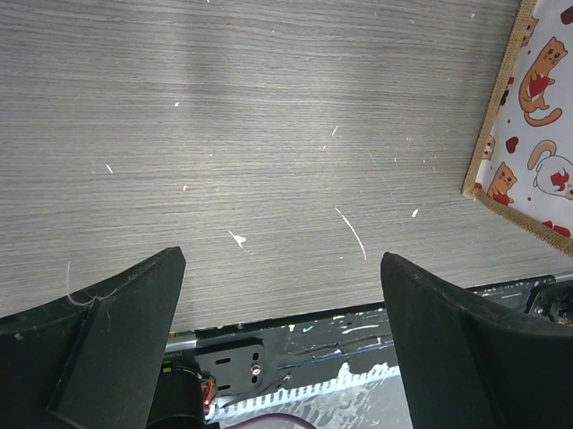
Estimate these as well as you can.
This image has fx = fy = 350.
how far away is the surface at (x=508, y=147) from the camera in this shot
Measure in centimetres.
33.3
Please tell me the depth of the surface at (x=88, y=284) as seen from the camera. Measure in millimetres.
294
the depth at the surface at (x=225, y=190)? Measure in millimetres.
296
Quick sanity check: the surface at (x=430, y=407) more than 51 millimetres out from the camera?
Yes.
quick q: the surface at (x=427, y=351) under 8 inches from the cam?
Yes.
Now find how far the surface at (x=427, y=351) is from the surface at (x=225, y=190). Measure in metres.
0.225
